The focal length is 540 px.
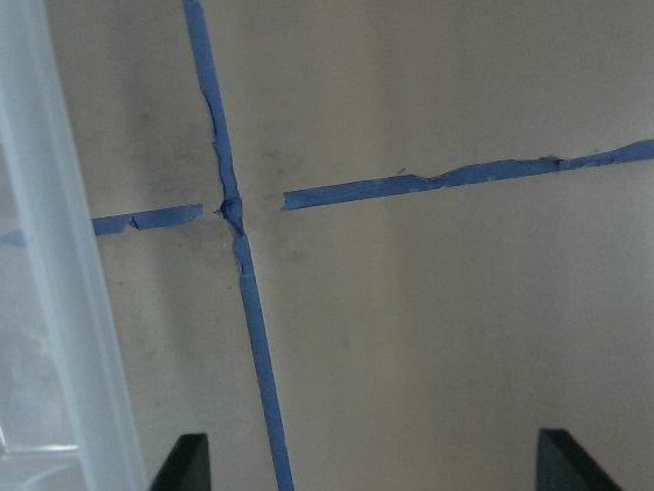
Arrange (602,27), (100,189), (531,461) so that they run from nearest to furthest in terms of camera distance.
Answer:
1. (602,27)
2. (100,189)
3. (531,461)

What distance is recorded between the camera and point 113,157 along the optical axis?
0.981 ft

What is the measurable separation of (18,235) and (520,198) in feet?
0.94

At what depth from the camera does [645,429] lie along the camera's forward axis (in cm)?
31.9

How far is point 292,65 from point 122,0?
0.308ft

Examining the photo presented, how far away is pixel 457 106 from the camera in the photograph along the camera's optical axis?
0.28m

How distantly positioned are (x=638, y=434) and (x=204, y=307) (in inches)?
10.64

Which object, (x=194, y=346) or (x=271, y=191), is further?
(x=194, y=346)

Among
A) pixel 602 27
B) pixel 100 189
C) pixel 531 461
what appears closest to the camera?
pixel 602 27

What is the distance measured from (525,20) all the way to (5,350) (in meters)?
0.35

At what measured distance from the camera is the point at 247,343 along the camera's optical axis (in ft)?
1.05

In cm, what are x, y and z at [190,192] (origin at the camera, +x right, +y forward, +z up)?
(-7.6, 30.1, 3.0)

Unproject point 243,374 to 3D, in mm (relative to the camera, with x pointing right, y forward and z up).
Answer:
(-50, 325, -78)

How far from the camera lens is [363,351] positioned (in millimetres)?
317

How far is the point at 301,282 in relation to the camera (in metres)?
0.31

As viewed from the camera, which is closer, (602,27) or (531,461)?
(602,27)

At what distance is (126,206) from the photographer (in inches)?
12.01

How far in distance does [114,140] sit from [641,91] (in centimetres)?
28.1

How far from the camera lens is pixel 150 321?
321 millimetres

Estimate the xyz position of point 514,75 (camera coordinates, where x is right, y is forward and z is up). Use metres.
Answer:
(0.097, 0.277, 0.088)

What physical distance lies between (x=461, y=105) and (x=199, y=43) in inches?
5.55

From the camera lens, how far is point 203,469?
0.456 ft

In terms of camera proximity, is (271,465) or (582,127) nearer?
(582,127)
